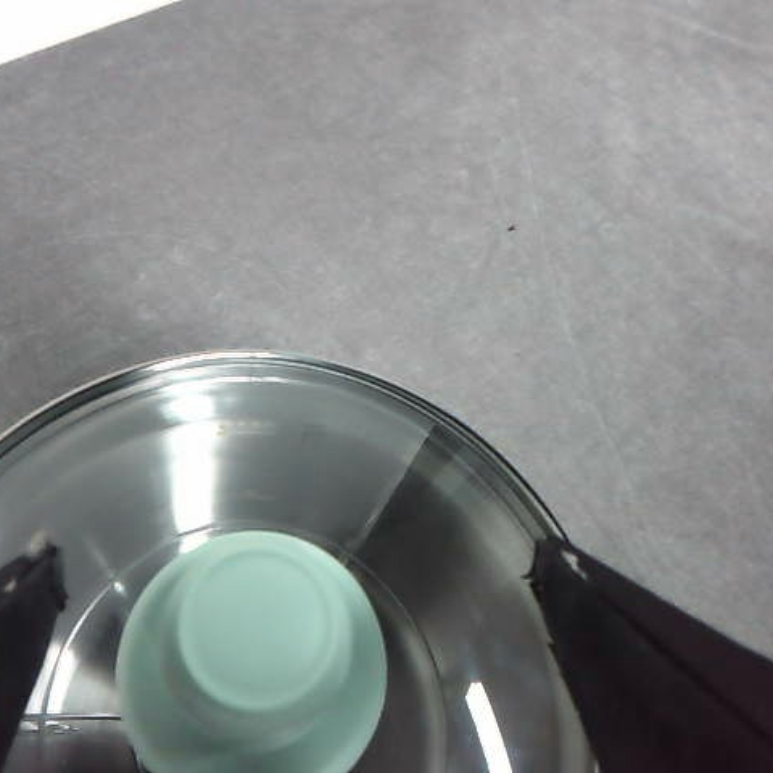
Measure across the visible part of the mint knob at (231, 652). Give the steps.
True size ≈ 4.7 cm
Opposite edges: (118, 652), (385, 652)
Size in the image = 385 - 118 = 267 px
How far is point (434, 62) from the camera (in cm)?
50.3
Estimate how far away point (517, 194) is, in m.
0.442
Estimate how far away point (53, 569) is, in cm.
12.2
